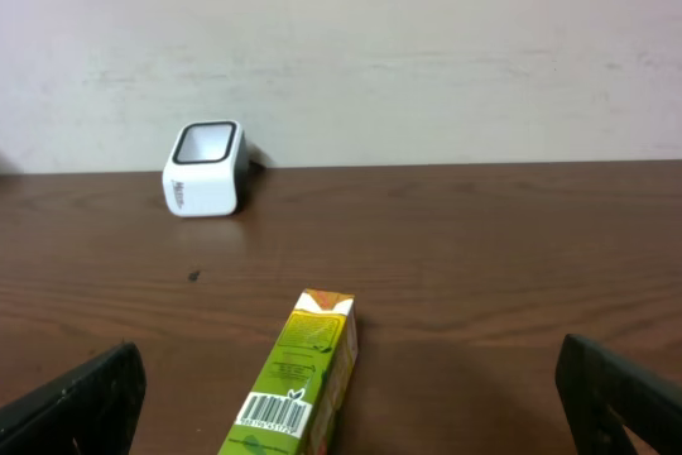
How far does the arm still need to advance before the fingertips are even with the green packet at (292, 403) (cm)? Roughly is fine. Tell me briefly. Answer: 8 cm forward.
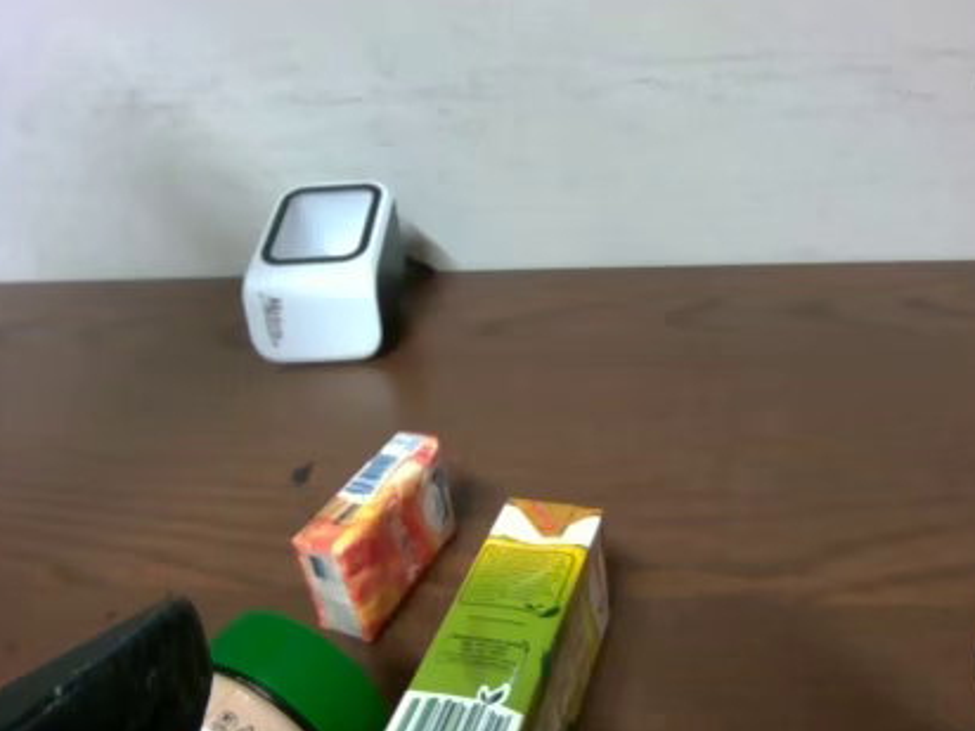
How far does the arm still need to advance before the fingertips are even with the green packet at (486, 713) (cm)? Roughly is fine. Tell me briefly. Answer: 8 cm forward.
